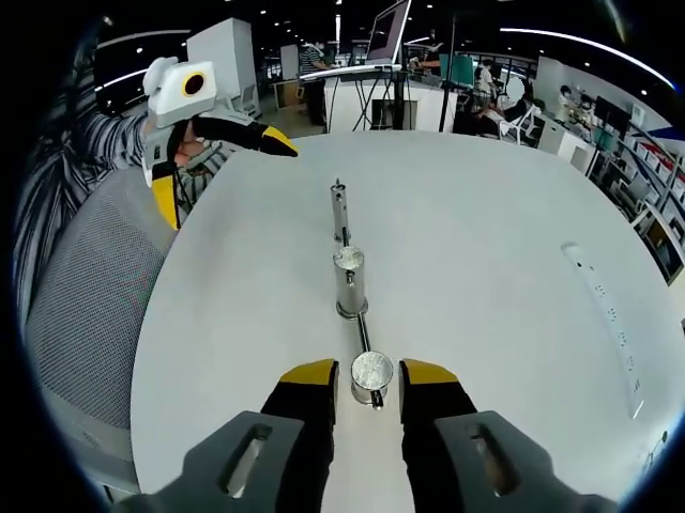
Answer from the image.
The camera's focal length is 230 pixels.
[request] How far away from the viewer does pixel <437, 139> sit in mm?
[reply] around 470mm
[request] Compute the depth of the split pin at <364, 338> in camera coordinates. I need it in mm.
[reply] around 162mm
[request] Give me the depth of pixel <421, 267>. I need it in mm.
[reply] around 217mm
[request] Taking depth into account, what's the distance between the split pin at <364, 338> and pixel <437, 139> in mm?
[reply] around 507mm
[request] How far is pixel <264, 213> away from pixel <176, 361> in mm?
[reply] around 216mm
